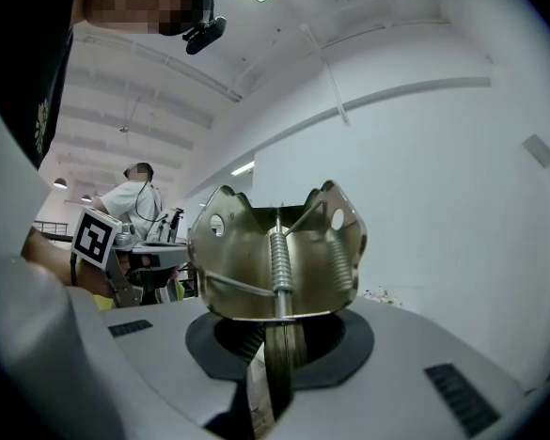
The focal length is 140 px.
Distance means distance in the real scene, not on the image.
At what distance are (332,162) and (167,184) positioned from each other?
6.33 m

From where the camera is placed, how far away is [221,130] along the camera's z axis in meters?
2.22

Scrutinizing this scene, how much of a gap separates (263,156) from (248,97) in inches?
50.65

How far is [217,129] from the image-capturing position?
7.786 ft

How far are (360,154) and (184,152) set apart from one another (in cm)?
477.9

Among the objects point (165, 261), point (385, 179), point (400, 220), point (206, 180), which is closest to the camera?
point (165, 261)

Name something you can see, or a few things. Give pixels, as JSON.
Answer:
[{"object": "metal spring clamp", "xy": [275, 255]}]

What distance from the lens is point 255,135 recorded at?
58.45 inches

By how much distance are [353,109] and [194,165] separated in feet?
11.50

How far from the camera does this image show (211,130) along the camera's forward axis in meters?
2.64

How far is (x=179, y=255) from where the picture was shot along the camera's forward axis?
198 millimetres

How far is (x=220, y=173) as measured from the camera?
212.9 centimetres

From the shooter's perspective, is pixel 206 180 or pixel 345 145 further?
pixel 206 180

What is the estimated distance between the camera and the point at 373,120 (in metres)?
0.71

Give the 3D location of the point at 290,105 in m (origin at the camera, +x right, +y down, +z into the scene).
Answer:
(0.138, -1.139, 1.169)

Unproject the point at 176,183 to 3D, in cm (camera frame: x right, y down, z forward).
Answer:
(-363.8, -128.7, 457.5)

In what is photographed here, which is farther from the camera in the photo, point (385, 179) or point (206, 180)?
point (206, 180)

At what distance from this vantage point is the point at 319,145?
99.1cm
